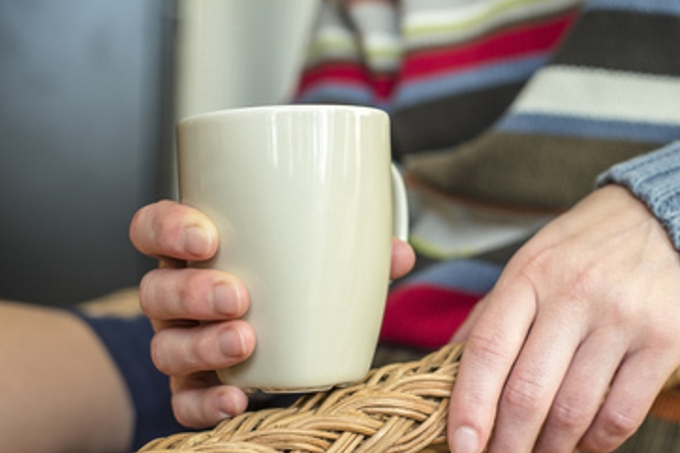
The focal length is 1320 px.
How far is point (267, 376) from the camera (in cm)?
50.0
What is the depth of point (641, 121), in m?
0.698
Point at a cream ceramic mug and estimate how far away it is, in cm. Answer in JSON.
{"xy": [301, 234], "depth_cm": 48.7}
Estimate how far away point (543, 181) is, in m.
0.718
